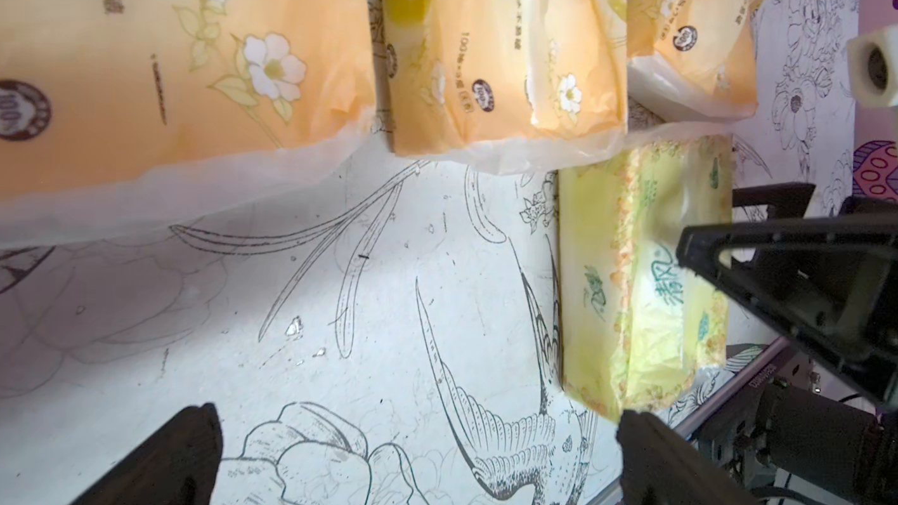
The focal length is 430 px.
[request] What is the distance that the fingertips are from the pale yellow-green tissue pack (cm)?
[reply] 14.9cm
